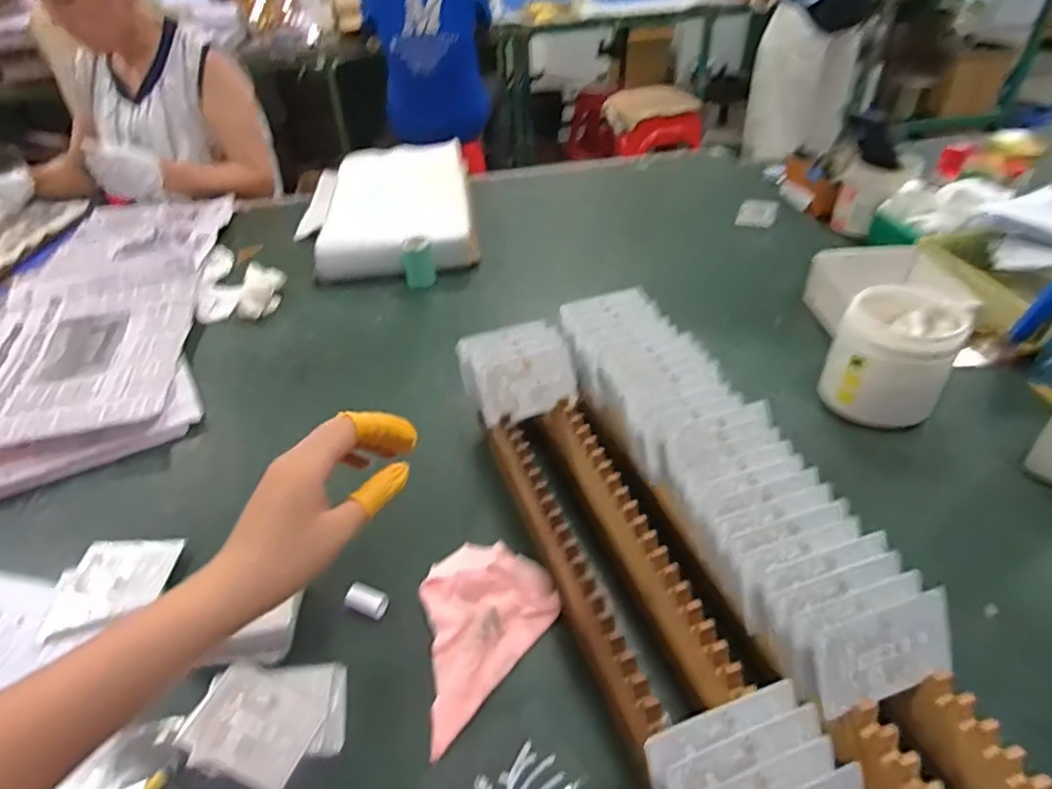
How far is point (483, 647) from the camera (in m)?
0.434
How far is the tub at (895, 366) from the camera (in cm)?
57.1
